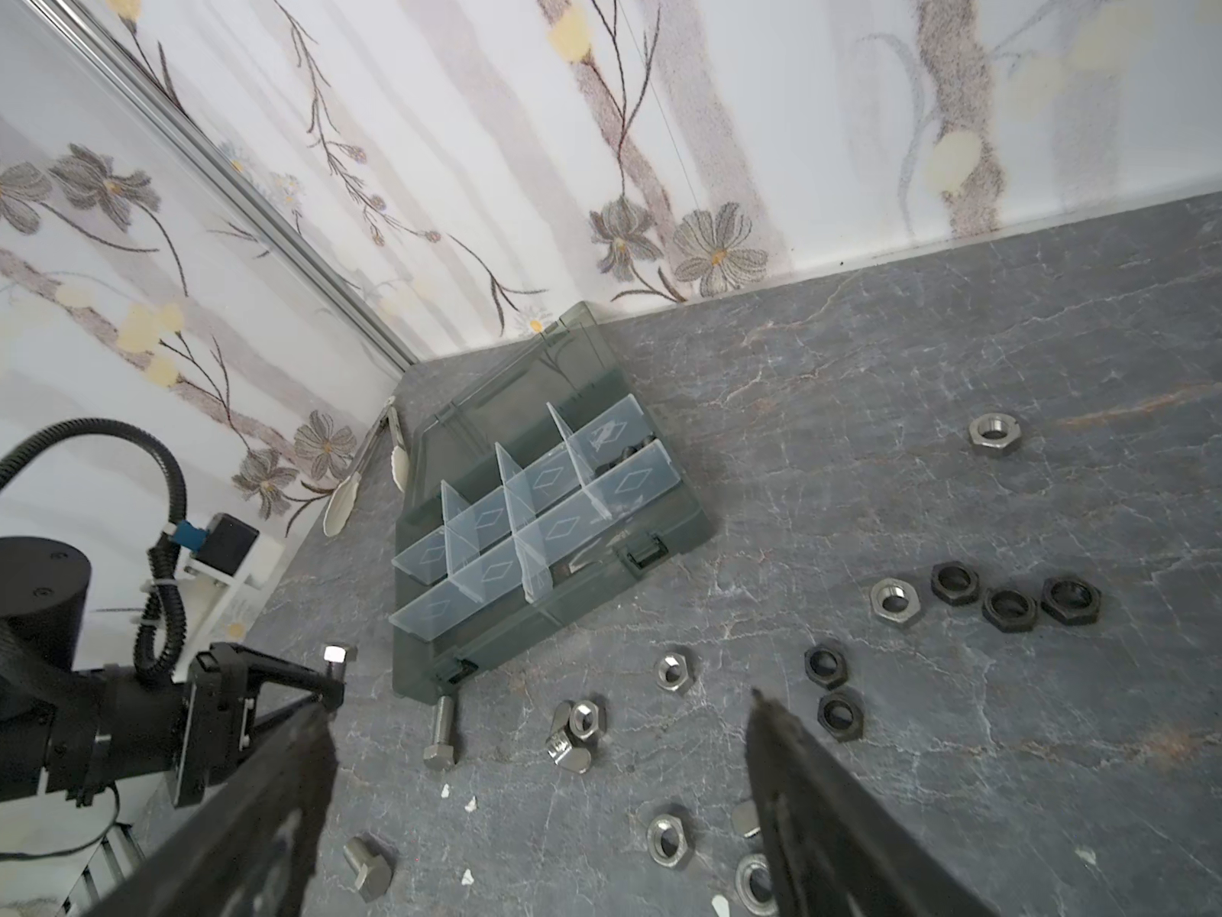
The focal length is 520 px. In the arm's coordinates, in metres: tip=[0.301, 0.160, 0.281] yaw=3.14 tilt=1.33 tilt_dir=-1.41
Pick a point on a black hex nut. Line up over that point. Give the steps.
Black hex nut: pixel (1070, 600)
Spot straight below the gripper: (846, 912)
Gap right in the picture ≈ 0.156 m
Gap up in the picture ≈ 0.104 m
Picture right, in the arm's axes = (cos(yaw), sin(yaw)) = (cos(3.14), sin(3.14)) = (-1.000, 0.002)
Picture up, in the arm's axes = (-sin(yaw), cos(yaw)) = (-0.002, -1.000)
Move = gap right × picture right + gap up × picture up = 0.156 × (-1.000, 0.002) + 0.104 × (-0.002, -1.000) = (-0.156, -0.104) m
Target = tip + move = (0.301, 0.160) + (-0.156, -0.104) = (0.145, 0.056) m
Length of the move = √((-0.156)² + (-0.104)²) = 0.187 m
Lined up to begin with (within 0.02 m)? 0.187 ≥ 0.02, so no
